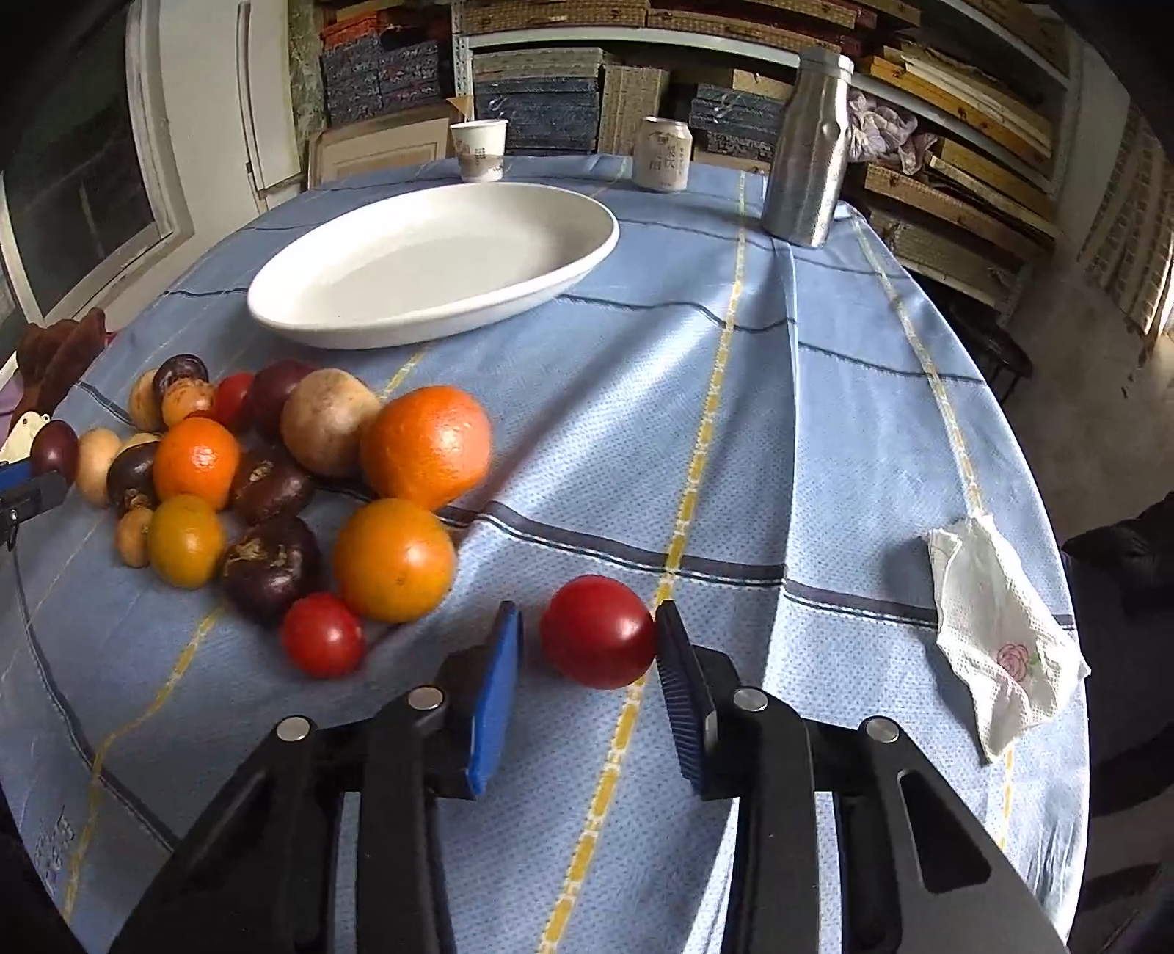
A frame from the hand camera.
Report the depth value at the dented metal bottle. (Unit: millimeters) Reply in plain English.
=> Looking through the camera, the dented metal bottle is about 276 mm away.
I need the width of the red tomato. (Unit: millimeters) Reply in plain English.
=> Side to side, the width of the red tomato is about 31 mm.
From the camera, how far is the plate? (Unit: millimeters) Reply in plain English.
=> The camera depth at the plate is 196 mm.
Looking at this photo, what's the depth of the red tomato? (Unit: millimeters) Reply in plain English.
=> The distance between the lens and the red tomato is 107 mm.
